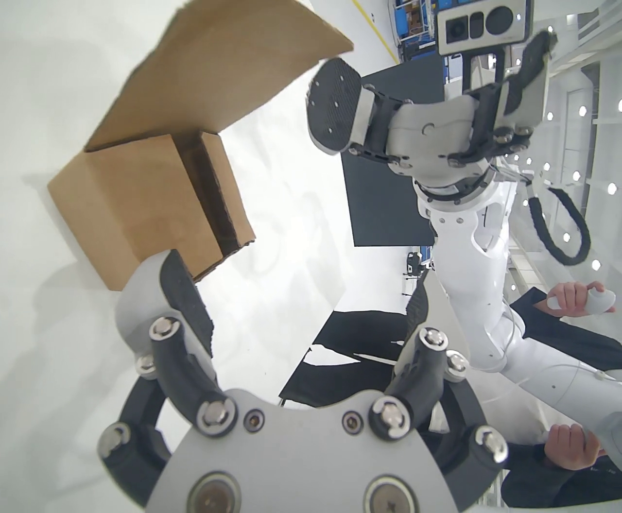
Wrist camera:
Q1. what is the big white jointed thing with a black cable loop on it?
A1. another robot arm

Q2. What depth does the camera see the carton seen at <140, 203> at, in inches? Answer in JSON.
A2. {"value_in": 5}

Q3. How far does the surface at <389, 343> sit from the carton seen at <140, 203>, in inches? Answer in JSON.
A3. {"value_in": 31}

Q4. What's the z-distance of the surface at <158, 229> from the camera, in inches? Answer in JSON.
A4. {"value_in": 5}

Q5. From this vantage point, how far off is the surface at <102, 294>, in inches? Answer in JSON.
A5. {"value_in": 6}

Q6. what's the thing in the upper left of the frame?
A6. an open cardboard box

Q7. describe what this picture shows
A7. A wrist camera view of a gripper over a white surface with an open cardboard box, with a second robot arm and a person's hands off to the right.

